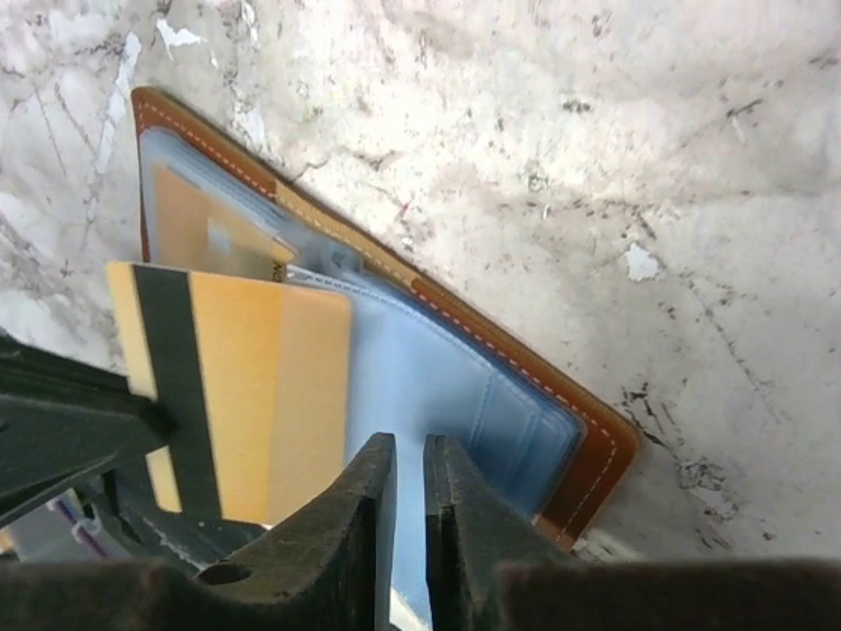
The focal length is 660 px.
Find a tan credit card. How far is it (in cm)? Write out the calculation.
Position in the image: (237, 343)
Endpoints: (131, 390), (347, 402)
Apparent span = sqrt((347 - 131)^2 + (402 - 390)^2) = 216 px
Physical span: about 5.4 cm
Depth = focal length * physical span / apparent span = 660 * 5.4 / 216 = 16.5 cm
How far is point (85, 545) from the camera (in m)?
0.469
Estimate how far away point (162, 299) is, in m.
0.144
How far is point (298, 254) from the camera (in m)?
0.149
